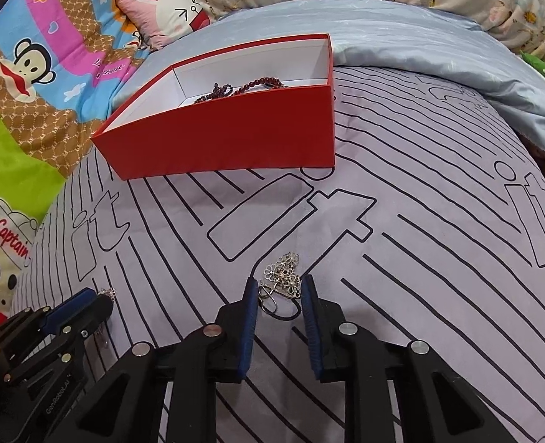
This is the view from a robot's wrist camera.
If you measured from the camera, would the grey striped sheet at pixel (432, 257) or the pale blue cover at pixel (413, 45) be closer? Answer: the grey striped sheet
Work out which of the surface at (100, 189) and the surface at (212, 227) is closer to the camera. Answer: the surface at (212, 227)
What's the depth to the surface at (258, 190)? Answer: about 17.1 cm
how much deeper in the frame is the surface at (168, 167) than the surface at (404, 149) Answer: about 3.5 cm
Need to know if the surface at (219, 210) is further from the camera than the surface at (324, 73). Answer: no
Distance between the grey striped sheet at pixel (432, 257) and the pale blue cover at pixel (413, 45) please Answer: about 35.9 cm
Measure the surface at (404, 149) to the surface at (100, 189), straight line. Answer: about 32.8 cm
